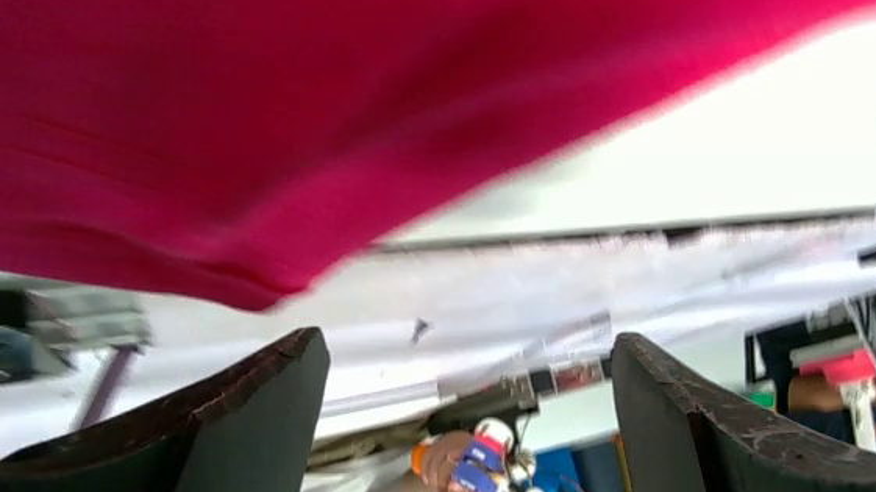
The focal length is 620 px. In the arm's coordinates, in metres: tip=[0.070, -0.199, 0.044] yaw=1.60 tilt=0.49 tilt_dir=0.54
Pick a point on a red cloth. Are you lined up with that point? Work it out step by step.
Red cloth: at (392, 66)
Going straight down, the gripper lands at: (436, 223)
Offset right in the image ≈ 0.000 m
Offset up in the image ≈ 0.074 m
Image right, in the arm's axes = (cos(yaw), sin(yaw)) = (cos(1.60), sin(1.60)) = (-0.029, 1.000)
Image up, in the arm's axes = (-sin(yaw), cos(yaw)) = (-1.000, -0.029)
Move = offset right × image right + offset up × image up = 0.000 × (-0.029, 1.000) + 0.074 × (-1.000, -0.029) = (-0.074, -0.002) m
Goal = tip + move = (0.070, -0.199) + (-0.074, -0.002) = (-0.004, -0.201) m
Length of the move = √((-0.074)² + (-0.002)²) = 0.074 m
Lined up (within 0.02 m)? 0.074 ≥ 0.02, so no
